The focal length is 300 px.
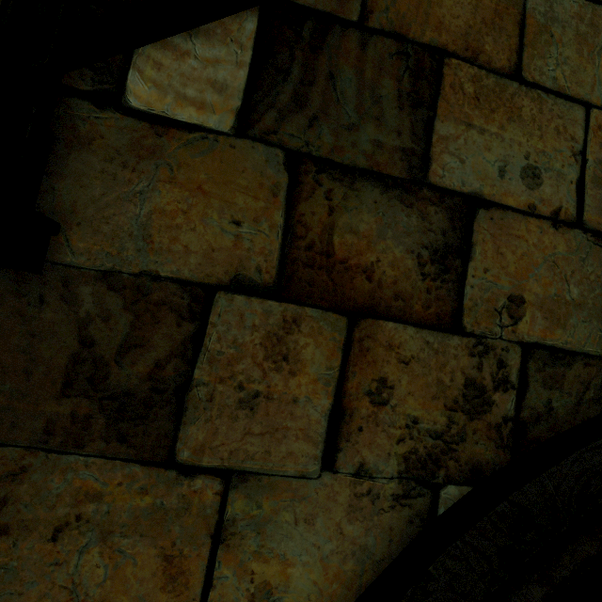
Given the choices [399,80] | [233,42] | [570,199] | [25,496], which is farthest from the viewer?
[570,199]

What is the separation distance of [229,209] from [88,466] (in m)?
1.09

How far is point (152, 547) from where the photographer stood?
1.10 metres

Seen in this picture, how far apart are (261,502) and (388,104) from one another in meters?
1.82

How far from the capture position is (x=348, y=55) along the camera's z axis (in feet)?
4.58

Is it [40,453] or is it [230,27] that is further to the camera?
[230,27]

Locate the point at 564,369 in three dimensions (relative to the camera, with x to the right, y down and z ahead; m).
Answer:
(1.31, 0.34, 1.49)

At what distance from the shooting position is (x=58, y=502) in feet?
3.46

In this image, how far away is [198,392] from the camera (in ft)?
3.83

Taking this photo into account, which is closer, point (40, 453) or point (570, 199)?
point (40, 453)

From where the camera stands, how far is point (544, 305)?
150 centimetres

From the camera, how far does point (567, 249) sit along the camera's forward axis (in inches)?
61.0

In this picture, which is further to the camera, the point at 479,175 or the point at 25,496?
the point at 479,175

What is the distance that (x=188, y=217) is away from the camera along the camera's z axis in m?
1.21

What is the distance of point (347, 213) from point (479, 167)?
0.74 metres

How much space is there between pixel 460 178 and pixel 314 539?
1.73m

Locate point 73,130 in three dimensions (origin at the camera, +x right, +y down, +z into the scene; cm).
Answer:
(-87, -65, 115)

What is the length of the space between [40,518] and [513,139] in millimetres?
2580

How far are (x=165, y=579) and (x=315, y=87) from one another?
2068 millimetres

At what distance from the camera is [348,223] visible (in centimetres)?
133

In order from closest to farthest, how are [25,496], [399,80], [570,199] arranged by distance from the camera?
1. [25,496]
2. [399,80]
3. [570,199]

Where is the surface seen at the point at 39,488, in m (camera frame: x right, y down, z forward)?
(-0.91, 0.65, 1.05)

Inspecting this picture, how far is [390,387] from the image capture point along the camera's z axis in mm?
1315
